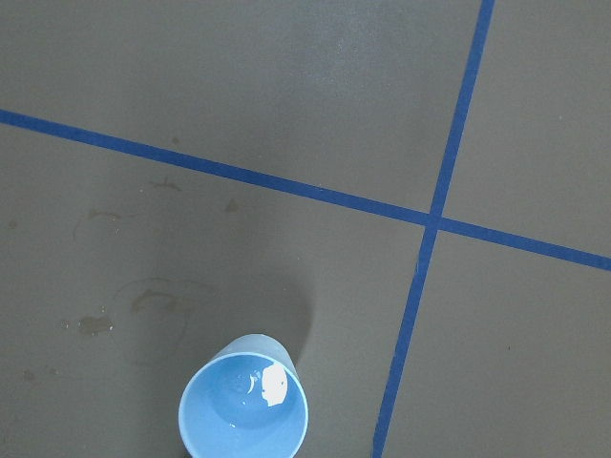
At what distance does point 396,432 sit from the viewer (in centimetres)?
34.9

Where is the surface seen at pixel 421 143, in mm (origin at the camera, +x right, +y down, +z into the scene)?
(90, -65, 343)

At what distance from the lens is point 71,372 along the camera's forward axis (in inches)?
13.37

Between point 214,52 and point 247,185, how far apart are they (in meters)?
0.105

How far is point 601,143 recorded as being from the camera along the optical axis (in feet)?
1.138

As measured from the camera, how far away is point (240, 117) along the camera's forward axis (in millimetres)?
338

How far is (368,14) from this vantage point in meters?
0.339

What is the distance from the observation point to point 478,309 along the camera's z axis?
13.70 inches

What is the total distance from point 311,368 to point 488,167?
0.210 m

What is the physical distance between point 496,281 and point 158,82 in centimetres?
30.5

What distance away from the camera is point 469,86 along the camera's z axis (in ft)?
1.123

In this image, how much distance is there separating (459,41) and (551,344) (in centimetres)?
25.1

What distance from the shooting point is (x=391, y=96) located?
34.1 cm

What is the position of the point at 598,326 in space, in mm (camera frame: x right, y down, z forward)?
(234, 80, 352)

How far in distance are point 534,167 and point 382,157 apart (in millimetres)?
120

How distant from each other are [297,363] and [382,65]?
241 millimetres

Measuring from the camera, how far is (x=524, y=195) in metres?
0.346

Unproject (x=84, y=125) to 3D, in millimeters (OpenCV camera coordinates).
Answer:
(-168, -78, 335)
